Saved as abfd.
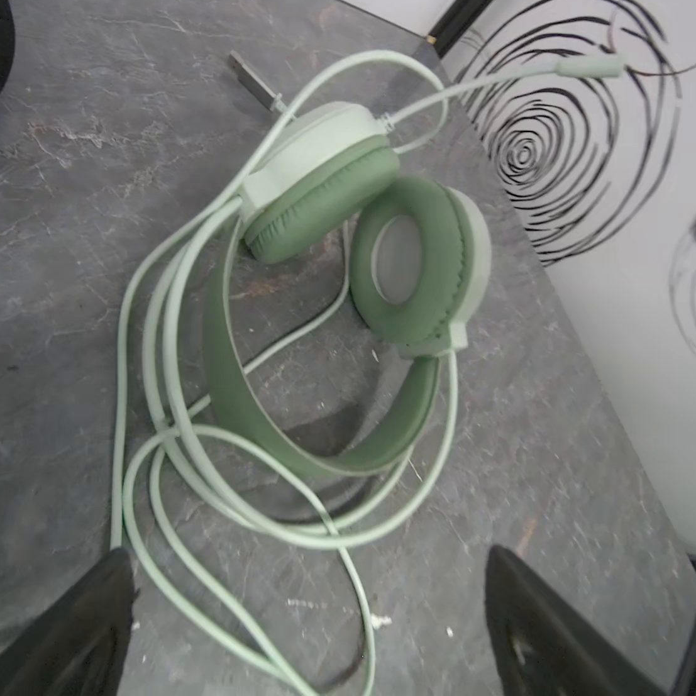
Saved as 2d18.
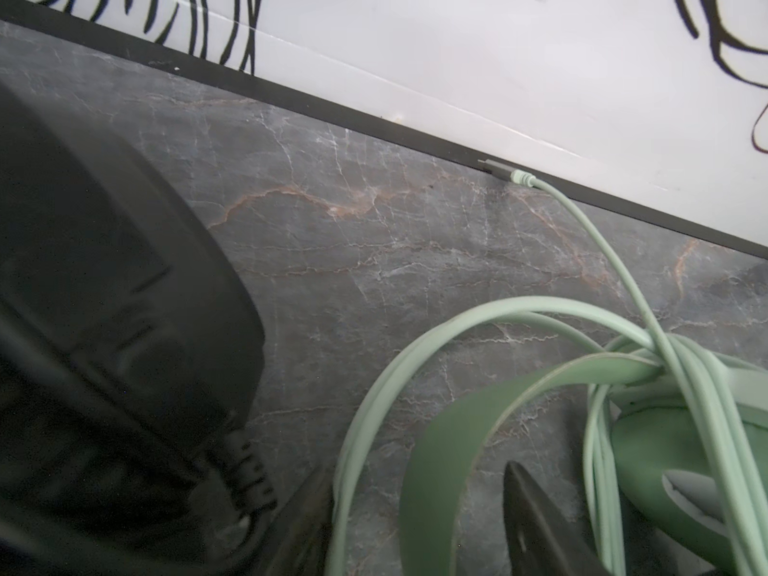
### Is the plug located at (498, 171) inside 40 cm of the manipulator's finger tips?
yes

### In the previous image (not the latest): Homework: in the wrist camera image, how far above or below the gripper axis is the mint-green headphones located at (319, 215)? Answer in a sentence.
Aligning the fingers with the mint-green headphones located at (319, 215), as seen in the wrist camera, takes a vertical move of 3.7 cm up.

